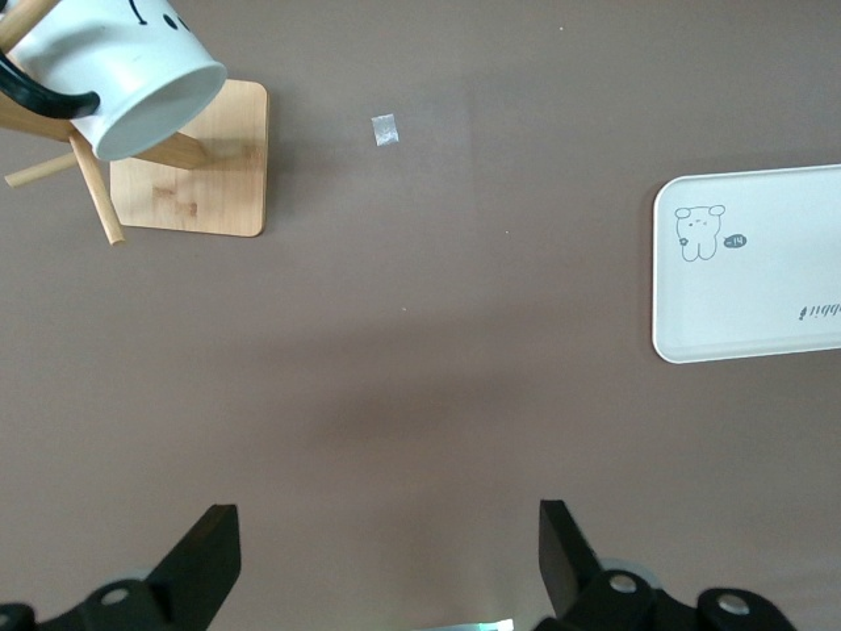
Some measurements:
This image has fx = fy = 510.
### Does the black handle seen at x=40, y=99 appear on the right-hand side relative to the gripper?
no

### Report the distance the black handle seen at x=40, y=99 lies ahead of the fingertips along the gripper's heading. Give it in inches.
The approach depth from the fingertips to the black handle seen at x=40, y=99 is about 4.0in.

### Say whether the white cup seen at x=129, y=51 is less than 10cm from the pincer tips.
no

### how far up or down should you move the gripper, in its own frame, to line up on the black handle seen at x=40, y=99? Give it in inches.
The gripper's vertical error to the black handle seen at x=40, y=99, expressed in its own frame, is 6.5in up.

